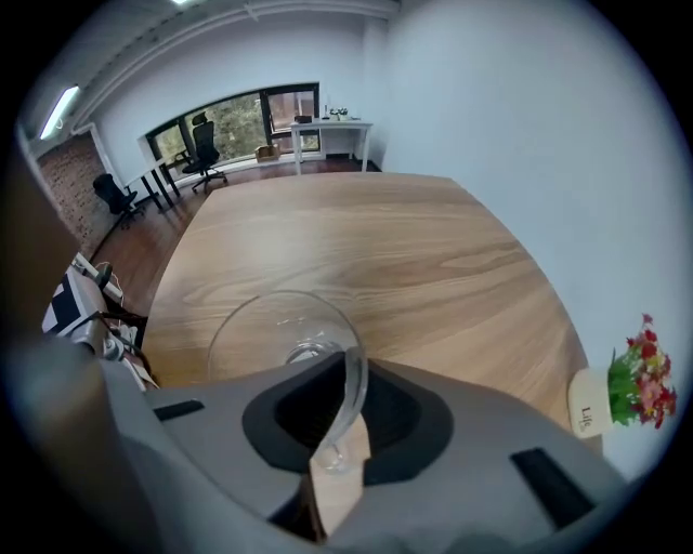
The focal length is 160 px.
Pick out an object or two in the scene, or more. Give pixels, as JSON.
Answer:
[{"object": "glass handle", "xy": [345, 404]}]

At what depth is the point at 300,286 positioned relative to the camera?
0.204m

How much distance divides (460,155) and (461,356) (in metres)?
1.332

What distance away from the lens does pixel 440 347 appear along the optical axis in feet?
0.541

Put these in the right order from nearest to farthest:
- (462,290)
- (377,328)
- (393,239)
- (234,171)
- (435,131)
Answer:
(377,328)
(462,290)
(393,239)
(435,131)
(234,171)

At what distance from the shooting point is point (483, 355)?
15.7 cm

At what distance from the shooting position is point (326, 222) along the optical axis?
28.4cm

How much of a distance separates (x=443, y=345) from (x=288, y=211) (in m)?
0.338

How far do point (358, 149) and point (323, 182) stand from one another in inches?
108.45

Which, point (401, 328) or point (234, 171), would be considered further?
point (234, 171)

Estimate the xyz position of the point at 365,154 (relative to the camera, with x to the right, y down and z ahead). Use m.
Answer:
(0.238, -1.630, 1.919)

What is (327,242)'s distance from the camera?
0.253 meters

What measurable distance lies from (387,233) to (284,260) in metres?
0.176

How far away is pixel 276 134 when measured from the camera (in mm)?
2291

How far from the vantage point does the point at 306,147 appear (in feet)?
8.703

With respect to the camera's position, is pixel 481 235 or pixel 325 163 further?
pixel 325 163

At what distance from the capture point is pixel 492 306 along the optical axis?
0.198 meters

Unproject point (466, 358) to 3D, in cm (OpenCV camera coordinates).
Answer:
(14.0, 10.1, 15.6)
